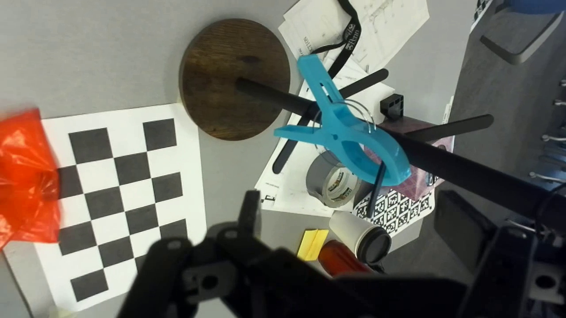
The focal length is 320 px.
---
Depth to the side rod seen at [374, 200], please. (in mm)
218 millimeters
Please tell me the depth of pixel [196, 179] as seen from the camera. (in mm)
485 millimeters
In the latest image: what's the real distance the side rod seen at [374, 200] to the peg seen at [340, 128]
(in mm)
61 millimeters
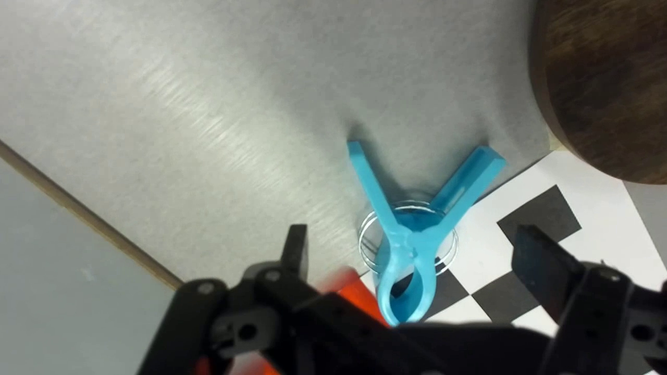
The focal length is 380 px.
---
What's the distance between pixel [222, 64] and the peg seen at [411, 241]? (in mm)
133 millimeters
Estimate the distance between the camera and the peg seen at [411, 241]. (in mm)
210 millimeters
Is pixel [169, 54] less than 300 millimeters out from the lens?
Yes
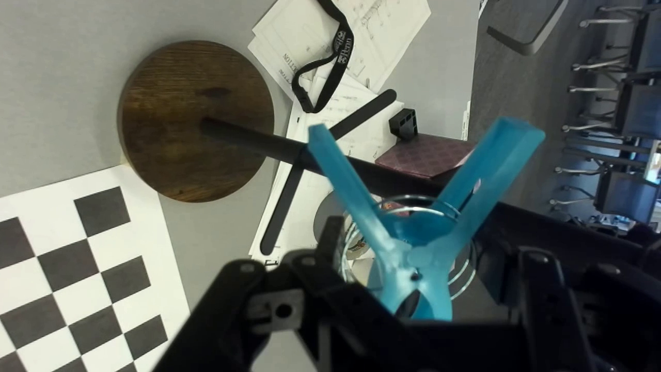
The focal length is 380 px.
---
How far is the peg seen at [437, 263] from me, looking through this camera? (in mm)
150 millimeters
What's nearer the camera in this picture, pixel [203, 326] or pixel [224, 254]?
Pixel [203, 326]
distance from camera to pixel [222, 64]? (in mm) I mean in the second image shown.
180 millimeters
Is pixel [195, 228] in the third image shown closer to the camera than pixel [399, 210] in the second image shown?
No
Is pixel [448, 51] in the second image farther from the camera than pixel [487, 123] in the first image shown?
No
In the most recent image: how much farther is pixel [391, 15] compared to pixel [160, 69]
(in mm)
215 millimeters
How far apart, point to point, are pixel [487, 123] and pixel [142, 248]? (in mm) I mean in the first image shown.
455 millimeters
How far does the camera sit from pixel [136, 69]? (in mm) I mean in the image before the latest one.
178 millimeters
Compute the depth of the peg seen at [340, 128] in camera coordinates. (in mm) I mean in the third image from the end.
246 millimeters
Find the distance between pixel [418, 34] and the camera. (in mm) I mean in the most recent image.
619 millimeters
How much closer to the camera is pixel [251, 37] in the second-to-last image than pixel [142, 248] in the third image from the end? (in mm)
298 millimeters
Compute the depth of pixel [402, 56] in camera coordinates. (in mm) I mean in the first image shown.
640 millimeters
